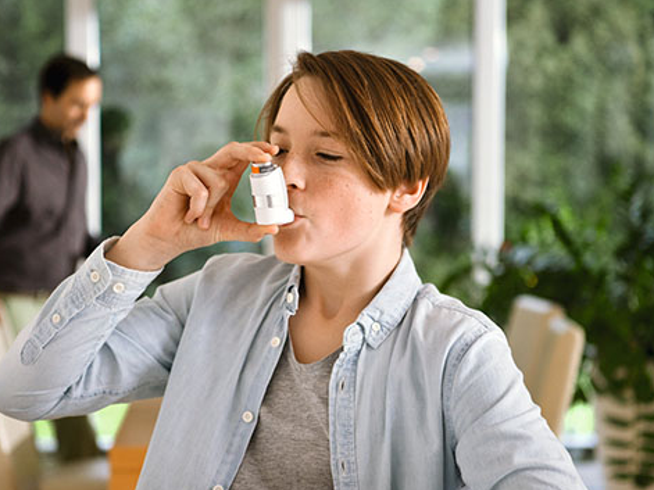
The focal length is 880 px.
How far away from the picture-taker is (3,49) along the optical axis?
12.3 ft

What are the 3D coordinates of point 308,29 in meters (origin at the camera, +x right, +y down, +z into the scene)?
(-0.08, -0.95, 3.89)

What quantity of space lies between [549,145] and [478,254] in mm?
699

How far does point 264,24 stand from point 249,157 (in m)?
2.88

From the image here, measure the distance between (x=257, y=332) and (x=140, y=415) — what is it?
3.05 feet

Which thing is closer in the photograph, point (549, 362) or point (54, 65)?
point (549, 362)

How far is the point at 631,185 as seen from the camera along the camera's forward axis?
3.30 meters

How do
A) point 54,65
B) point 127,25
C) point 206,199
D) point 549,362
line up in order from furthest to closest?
1. point 127,25
2. point 54,65
3. point 549,362
4. point 206,199

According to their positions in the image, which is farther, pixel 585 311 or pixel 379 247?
pixel 585 311

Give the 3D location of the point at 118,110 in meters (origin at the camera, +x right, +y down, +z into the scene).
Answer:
(-0.91, -0.59, 3.83)

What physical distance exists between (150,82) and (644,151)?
220 cm

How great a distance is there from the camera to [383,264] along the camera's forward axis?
131 cm

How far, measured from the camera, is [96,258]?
3.90 feet

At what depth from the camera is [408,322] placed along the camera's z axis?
4.05 ft

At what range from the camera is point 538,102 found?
3909 mm

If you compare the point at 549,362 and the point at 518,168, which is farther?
the point at 518,168

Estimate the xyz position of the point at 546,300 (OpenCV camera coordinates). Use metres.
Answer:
(0.82, 0.21, 3.33)

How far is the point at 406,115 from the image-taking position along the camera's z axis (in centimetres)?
120

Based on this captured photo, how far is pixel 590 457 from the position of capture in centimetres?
402

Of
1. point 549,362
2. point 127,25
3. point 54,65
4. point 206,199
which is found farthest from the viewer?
point 127,25

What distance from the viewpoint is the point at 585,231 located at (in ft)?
11.7

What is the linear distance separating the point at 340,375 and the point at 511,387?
0.23 metres

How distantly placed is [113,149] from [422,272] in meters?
1.47
